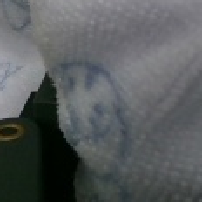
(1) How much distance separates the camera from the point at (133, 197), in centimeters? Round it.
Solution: 7 cm.
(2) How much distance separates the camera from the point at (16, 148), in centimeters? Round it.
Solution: 7 cm.
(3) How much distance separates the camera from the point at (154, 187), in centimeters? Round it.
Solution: 6 cm.
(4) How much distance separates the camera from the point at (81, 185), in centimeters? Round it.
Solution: 8 cm.
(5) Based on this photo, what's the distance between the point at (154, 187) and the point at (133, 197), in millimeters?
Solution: 5 mm.
